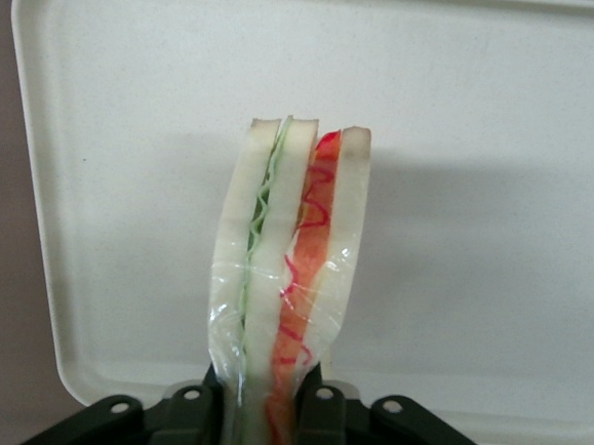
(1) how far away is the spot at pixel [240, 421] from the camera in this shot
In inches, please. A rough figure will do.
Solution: 5 in
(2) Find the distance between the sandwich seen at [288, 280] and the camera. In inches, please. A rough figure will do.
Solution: 5 in
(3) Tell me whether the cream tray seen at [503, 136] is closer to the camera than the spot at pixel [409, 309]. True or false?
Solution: True
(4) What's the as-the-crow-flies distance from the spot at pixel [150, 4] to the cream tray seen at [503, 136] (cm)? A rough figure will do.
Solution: 19 cm
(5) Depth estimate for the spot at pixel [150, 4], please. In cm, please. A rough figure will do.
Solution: 20 cm
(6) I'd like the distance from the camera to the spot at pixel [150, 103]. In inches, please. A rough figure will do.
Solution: 8 in
